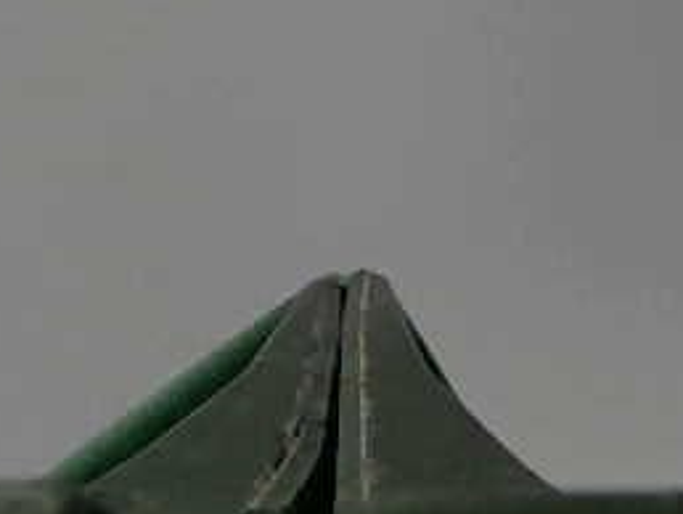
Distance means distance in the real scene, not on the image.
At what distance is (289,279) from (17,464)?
231mm

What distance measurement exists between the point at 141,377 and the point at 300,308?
0.643 meters

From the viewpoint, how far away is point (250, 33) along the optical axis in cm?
69.7

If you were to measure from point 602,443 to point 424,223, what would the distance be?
225 millimetres

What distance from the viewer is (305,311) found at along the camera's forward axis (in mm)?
132

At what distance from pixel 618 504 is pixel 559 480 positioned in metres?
0.814

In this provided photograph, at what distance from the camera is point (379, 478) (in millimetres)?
81

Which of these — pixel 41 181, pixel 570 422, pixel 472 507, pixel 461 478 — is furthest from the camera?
pixel 570 422

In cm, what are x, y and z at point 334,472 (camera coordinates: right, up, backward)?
(0.0, -1.7, -8.5)

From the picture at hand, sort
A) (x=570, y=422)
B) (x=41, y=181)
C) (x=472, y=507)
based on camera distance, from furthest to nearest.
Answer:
1. (x=570, y=422)
2. (x=41, y=181)
3. (x=472, y=507)

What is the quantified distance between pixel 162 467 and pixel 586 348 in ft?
2.391

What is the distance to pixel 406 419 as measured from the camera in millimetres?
94

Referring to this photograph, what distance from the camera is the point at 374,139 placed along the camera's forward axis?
2.386 ft

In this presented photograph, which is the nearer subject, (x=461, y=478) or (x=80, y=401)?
(x=461, y=478)

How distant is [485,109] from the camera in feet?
2.378

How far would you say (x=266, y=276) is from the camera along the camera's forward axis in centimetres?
74.8

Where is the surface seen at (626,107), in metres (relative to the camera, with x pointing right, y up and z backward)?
(0.202, 0.106, -0.728)

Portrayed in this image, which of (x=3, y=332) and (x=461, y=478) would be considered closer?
(x=461, y=478)

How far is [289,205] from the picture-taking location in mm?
736

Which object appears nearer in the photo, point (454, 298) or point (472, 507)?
point (472, 507)

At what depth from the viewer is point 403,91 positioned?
2.355 ft

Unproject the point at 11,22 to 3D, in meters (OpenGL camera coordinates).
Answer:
(-0.214, 0.153, -0.679)

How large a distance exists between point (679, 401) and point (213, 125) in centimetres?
40.6
